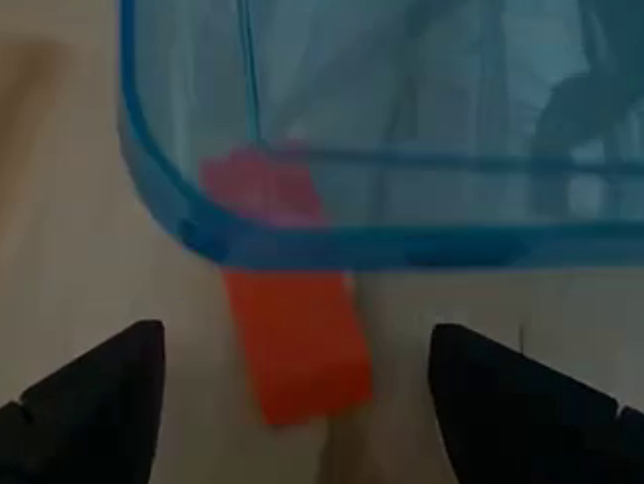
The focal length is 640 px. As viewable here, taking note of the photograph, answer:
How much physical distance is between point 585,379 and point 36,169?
0.360ft

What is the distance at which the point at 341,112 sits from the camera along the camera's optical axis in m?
0.126

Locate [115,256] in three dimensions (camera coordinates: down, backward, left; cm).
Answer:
(0.3, -11.8, 3.9)

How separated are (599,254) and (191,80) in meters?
0.082

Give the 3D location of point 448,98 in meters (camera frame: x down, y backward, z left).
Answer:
(-0.028, -0.129, -0.024)

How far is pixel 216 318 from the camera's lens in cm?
11.6

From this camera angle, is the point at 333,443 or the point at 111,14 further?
the point at 111,14

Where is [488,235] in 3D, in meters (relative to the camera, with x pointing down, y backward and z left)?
(-0.001, -0.120, -0.030)

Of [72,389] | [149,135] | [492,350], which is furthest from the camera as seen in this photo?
[149,135]

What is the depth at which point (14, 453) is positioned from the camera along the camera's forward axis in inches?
2.35

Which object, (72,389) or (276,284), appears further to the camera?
(276,284)

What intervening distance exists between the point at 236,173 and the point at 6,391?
0.188ft

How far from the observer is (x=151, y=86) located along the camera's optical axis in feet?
0.396

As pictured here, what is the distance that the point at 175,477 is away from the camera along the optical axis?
4.22 inches

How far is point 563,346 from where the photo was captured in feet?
0.389

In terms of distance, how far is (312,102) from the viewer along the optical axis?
125mm

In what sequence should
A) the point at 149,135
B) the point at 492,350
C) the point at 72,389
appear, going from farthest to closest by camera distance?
1. the point at 149,135
2. the point at 492,350
3. the point at 72,389

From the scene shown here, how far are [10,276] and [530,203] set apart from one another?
0.098 metres

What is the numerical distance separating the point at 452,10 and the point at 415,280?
58 millimetres

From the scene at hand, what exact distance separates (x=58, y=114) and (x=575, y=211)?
0.335 feet

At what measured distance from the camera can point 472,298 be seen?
0.393 feet

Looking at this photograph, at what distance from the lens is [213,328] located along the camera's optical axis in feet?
0.378

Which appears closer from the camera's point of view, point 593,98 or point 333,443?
point 333,443
